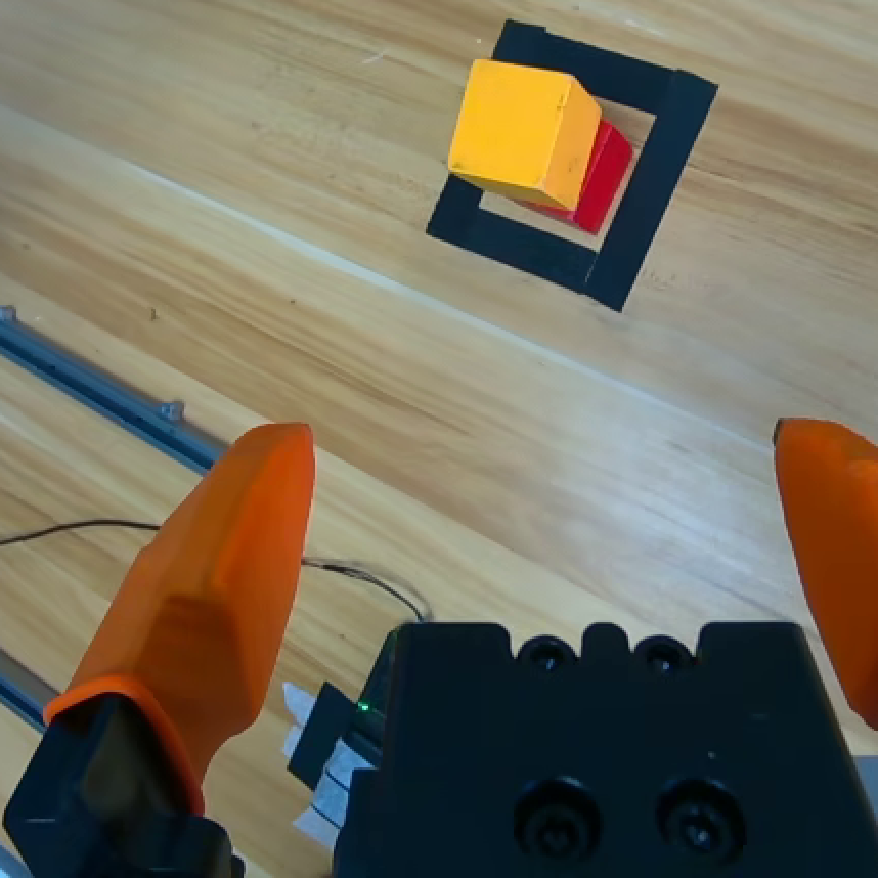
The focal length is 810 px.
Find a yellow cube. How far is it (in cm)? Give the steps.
Position in the image: (524, 136)
Edges: (459, 115), (590, 149)
Span in pixels = √((590 - 459)² + (149 - 115)²) = 135 px
Actual span ≈ 5.0 cm
Distance = focal length × actual span / span in pixels = 810 × 5.0 / 135 = 30.0 cm
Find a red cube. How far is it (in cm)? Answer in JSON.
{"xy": [610, 152], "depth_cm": 32.1}
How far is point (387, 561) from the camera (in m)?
0.393
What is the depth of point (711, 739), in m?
0.071
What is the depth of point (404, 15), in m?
0.380
